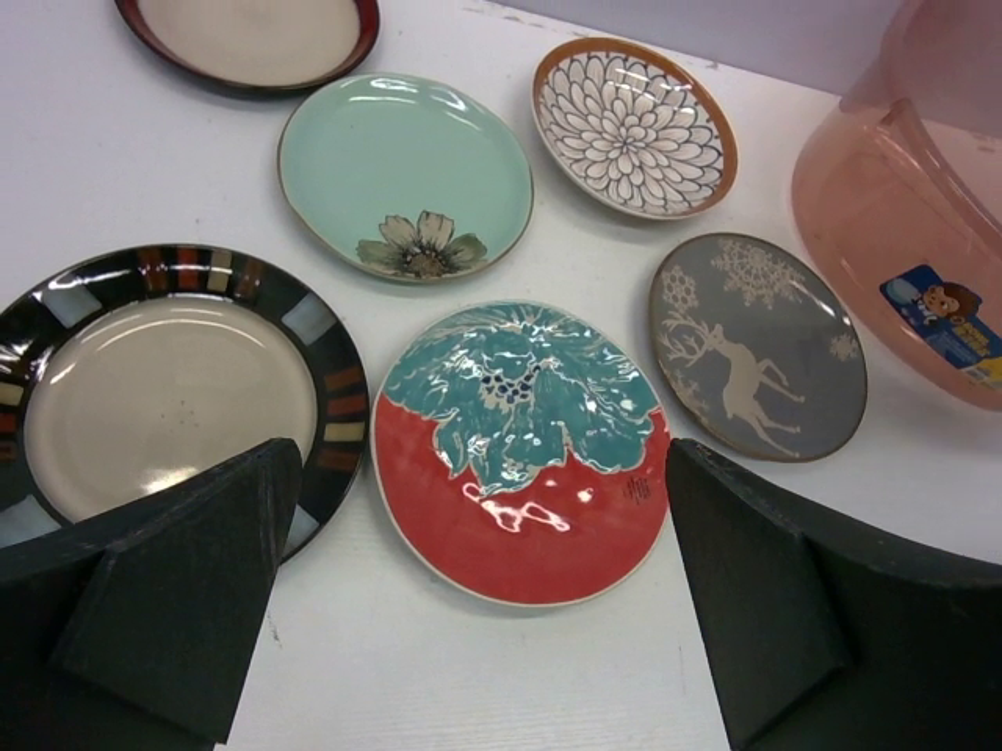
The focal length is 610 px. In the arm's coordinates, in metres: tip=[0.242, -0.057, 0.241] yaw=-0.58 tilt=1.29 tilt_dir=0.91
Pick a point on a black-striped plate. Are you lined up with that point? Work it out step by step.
Black-striped plate: pixel (154, 360)
Where the gripper would land if lowered straight down: (384, 564)
Offset right in the picture ~ -0.151 m
Offset up in the picture ~ 0.117 m
Picture right, in the arm's axes = (cos(yaw), sin(yaw)) = (cos(-0.58), sin(-0.58)) = (0.836, -0.548)
Picture up, in the arm's axes = (-sin(yaw), cos(yaw)) = (0.548, 0.836)
Move = offset right * picture right + offset up * picture up = -0.151 * (0.836, -0.548) + 0.117 * (0.548, 0.836) = (-0.062, 0.181) m
Target = tip + move = (0.242, -0.057) + (-0.062, 0.181) = (0.180, 0.124) m
Length of the move = sqrt((-0.062)**2 + 0.181**2) = 0.191 m
Lined up (within 0.02 m)? 0.191 >= 0.02, so no
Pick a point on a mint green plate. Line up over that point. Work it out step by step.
Mint green plate: pixel (401, 171)
Where the gripper would land if lowered straight down: (384, 564)
Offset right in the picture ~ -0.009 m, after correcting for the viewing angle (in raw pixels, the point is right of the landing spot)
Offset up in the picture ~ 0.297 m
Picture right, in the arm's axes = (cos(yaw), sin(yaw)) = (cos(-0.58), sin(-0.58)) = (0.836, -0.548)
Picture up, in the arm's axes = (-sin(yaw), cos(yaw)) = (0.548, 0.836)
Move = offset right * picture right + offset up * picture up = -0.009 * (0.836, -0.548) + 0.297 * (0.548, 0.836) = (0.155, 0.253) m
Target = tip + move = (0.242, -0.057) + (0.155, 0.253) = (0.397, 0.196) m
Length of the move = sqrt(0.155**2 + 0.253**2) = 0.297 m
Lined up already (within 0.02 m)? 0.297 >= 0.02, so no
